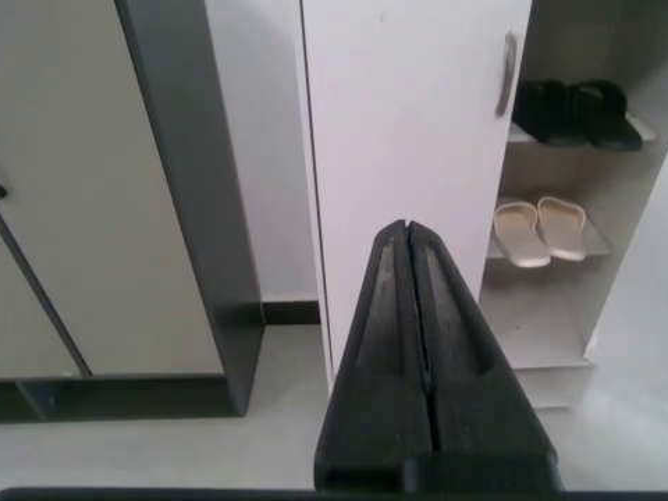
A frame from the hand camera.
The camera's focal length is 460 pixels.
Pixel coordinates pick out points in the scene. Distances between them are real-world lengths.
Work out how far point (x=571, y=355) is from point (x=479, y=46). about 59.5 cm
How much distance separates the camera from point (x=14, y=180)? about 61.6 cm
Is point (x=479, y=46) or point (x=574, y=345) the nearer one? point (x=479, y=46)
Give me the difference in range between point (x=571, y=355) and point (x=459, y=71), the first being farther. about 30.9 cm
For point (x=560, y=439) and point (x=91, y=170), which is farther from the camera? point (x=560, y=439)
Kindly provide the distance between point (x=574, y=345) and point (x=560, y=439). about 17.8 cm
